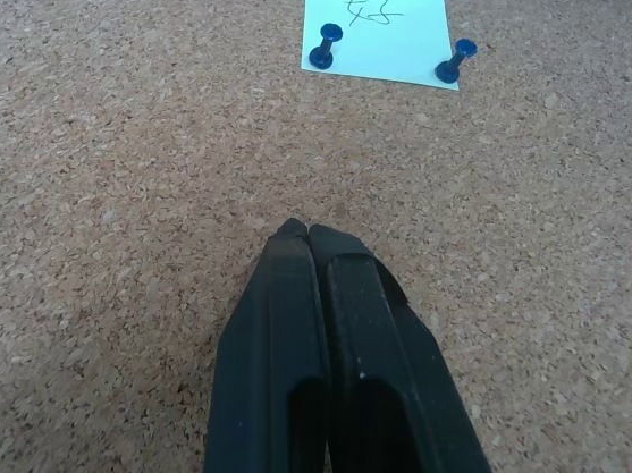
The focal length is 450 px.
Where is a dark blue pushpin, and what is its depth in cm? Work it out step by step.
Pixel: (320, 56)
Edge pixels: (317, 67), (333, 24)
Size in the image = sqrt((333 - 317)^2 + (67 - 24)^2) = 46 px
Real size ≈ 1.3 cm
Depth = focal length * real size / size in the image = 450 * 1.3 / 46 = 12.7 cm
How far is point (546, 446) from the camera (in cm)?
9.0
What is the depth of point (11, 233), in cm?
10.2
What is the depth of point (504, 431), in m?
0.091
